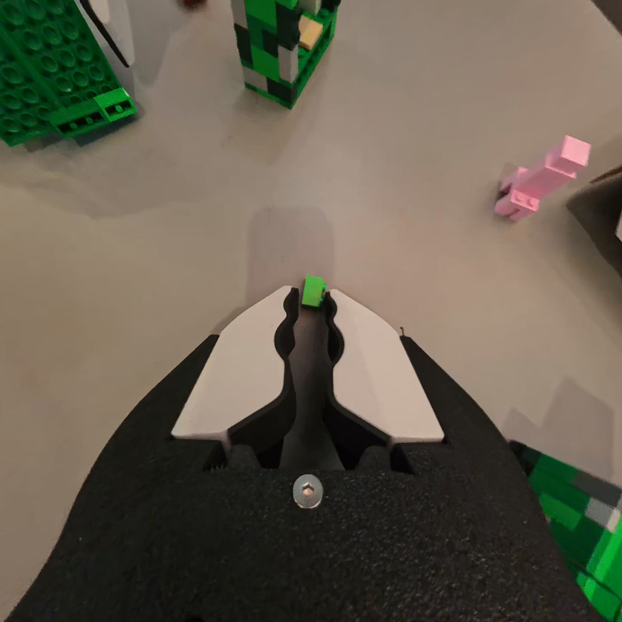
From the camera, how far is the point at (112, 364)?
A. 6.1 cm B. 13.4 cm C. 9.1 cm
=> B
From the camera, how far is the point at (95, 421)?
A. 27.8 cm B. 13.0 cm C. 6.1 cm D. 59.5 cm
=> B
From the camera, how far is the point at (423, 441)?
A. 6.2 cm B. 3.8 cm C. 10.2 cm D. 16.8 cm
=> A
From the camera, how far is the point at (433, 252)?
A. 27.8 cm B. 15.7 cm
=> B
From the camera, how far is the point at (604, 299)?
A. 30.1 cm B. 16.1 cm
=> B
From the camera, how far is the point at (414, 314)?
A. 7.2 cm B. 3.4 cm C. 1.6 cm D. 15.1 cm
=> D
